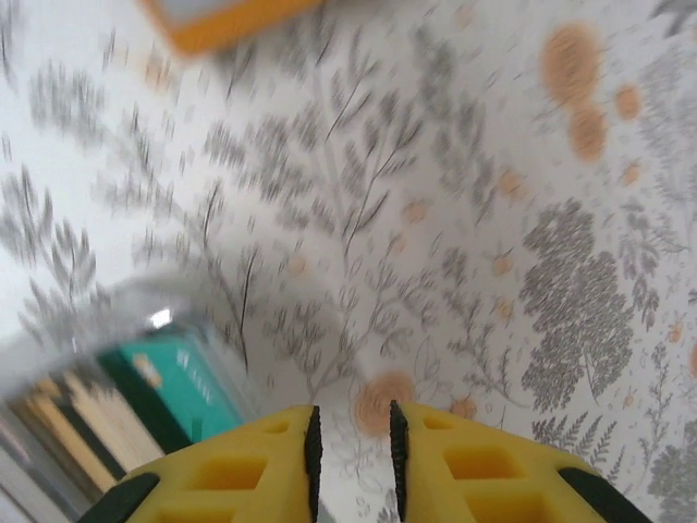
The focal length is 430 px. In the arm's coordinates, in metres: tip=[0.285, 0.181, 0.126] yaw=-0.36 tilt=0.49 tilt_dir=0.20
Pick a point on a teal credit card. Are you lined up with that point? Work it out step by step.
Teal credit card: pixel (170, 362)
Where the gripper would land: (252, 298)
Gap right in the picture ≈ -0.037 m
Gap up in the picture ≈ 0.001 m
Picture right, in the arm's axes = (cos(yaw), sin(yaw)) = (cos(-0.36), sin(-0.36)) = (0.936, -0.352)
Picture up, in the arm's axes = (-sin(yaw), cos(yaw)) = (0.352, 0.936)
Move = gap right · picture right + gap up · picture up = -0.037 · (0.936, -0.352) + 0.001 · (0.352, 0.936) = (-0.034, 0.014) m
New position = tip + move = (0.285, 0.181) + (-0.034, 0.014) = (0.251, 0.195) m
Length of the move = √((-0.034)² + 0.014²) = 0.037 m
Lined up (within 0.02 m)? 0.037 ≥ 0.02, so no
